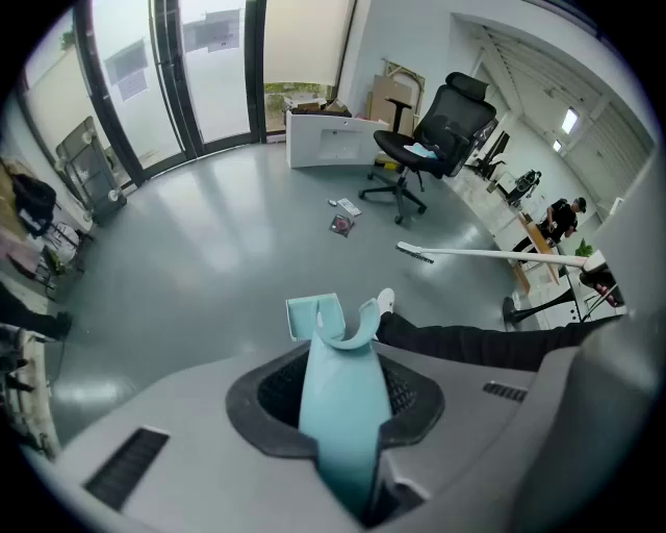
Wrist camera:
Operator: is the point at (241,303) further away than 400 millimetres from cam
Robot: Yes
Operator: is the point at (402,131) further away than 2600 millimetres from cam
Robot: No
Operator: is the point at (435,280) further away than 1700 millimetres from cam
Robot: No
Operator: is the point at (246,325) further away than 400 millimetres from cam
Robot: Yes
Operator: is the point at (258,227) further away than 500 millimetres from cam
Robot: Yes
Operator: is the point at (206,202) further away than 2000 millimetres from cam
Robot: No
